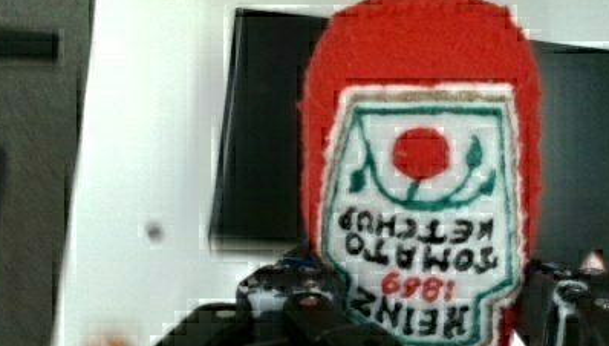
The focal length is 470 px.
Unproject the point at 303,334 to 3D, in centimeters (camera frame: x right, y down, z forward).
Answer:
(0.0, 3.3, 9.6)

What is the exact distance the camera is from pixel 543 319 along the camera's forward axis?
0.12m

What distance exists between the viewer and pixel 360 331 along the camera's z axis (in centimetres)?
8.7

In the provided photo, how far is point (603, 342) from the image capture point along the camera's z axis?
0.09 m

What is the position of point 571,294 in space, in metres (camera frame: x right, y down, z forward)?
(0.067, 0.030, 0.117)

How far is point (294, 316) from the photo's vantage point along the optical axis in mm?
103

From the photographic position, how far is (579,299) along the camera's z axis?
114 millimetres

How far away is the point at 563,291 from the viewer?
0.390 feet

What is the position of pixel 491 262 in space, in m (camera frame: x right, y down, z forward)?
(0.051, 0.024, 0.127)

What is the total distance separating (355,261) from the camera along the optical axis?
5.04 inches

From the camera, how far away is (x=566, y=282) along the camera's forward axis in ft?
0.41

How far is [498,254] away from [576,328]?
25 millimetres

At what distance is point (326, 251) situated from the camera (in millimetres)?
130
